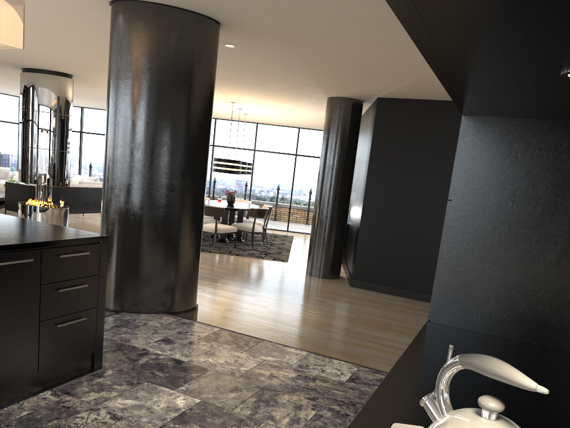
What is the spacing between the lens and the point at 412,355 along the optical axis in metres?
1.56

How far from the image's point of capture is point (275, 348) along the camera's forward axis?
3.76 meters

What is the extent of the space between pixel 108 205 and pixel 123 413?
211 centimetres

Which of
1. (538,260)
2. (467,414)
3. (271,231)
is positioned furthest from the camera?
(271,231)

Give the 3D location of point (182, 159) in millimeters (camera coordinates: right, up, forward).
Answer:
(-862, 452, 4257)

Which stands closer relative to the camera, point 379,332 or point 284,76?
point 379,332

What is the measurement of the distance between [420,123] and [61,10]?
14.8 ft

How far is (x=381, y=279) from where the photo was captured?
717 centimetres

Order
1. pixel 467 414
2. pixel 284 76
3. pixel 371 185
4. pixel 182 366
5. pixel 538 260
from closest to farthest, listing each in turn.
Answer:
pixel 467 414 < pixel 538 260 < pixel 182 366 < pixel 284 76 < pixel 371 185

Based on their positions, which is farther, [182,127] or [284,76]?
[284,76]

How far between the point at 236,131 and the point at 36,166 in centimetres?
587

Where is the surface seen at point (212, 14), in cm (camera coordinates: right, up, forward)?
(-59, 160, 417)

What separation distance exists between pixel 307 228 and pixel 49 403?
36.1 ft

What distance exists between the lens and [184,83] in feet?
13.7

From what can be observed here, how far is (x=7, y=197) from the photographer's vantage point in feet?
33.1

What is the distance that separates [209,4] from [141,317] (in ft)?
8.34

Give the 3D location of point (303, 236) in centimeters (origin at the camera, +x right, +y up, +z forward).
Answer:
(47, -58, 1277)

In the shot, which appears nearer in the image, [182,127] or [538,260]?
[538,260]

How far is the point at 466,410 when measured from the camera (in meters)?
0.82

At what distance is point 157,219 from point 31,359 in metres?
1.81

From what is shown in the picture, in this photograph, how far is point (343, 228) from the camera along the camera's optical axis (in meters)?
7.75

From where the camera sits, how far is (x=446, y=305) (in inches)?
77.2

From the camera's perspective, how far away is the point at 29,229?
288 cm
